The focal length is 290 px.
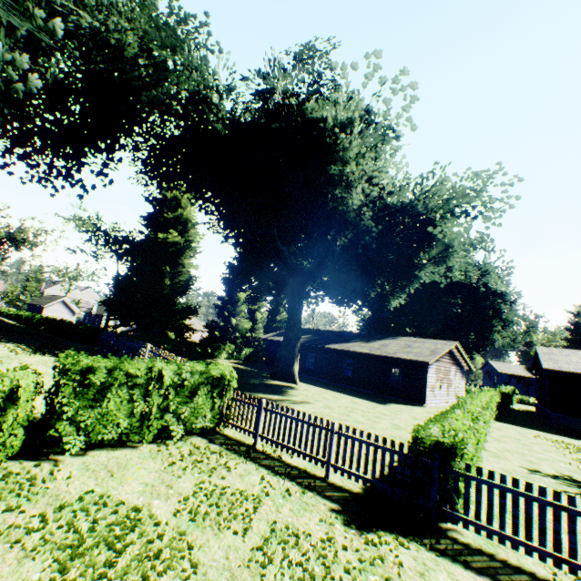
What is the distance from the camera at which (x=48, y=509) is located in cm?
475

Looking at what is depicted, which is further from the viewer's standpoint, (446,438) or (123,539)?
(446,438)

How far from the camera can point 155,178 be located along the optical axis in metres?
20.6

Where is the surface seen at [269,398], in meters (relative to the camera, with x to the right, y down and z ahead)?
(-1.24, 6.28, 16.95)

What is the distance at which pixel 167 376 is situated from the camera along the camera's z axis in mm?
7964

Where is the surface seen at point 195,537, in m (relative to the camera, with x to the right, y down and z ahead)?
(-1.51, 3.93, 4.63)

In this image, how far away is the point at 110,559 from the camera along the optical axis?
3.89 meters

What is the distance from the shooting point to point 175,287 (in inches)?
1537

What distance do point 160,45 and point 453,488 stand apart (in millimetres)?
21921

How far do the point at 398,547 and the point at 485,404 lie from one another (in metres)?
11.6

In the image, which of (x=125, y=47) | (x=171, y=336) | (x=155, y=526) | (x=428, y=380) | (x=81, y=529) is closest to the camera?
(x=81, y=529)

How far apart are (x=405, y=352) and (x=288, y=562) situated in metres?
23.2

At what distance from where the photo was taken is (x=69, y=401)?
6.48 metres

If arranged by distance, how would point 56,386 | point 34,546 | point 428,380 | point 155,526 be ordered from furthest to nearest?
1. point 428,380
2. point 56,386
3. point 155,526
4. point 34,546

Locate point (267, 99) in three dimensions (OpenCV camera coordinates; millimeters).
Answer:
(-1615, -13263, 20269)

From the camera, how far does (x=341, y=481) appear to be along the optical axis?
24.6ft

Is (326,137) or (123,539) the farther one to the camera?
(326,137)

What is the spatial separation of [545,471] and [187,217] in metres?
41.8

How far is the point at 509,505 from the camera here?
7.58 metres

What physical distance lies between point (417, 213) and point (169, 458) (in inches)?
828

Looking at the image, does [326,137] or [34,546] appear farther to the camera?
[326,137]

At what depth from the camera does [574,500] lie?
200 inches

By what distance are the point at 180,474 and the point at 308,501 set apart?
284cm
